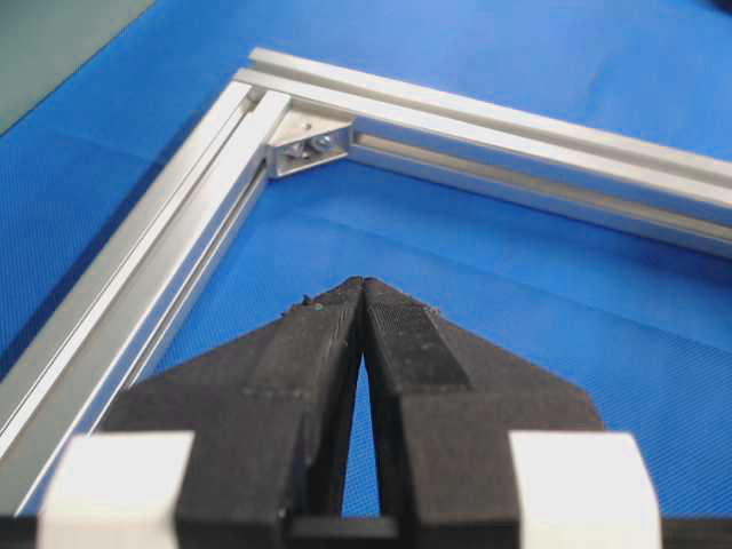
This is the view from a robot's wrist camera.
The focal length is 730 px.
From the camera, how far is the spot at (524, 372)? In cm, please.
~8.5 centimetres
Give the pixel coordinates of the silver corner bracket.
(305, 143)
Which sits further from the lens, the spot at (627, 215) or the spot at (156, 493)?
the spot at (627, 215)
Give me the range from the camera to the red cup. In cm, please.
There isn't a red cup in this view.
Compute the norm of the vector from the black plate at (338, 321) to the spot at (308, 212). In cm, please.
I don't see a black plate.
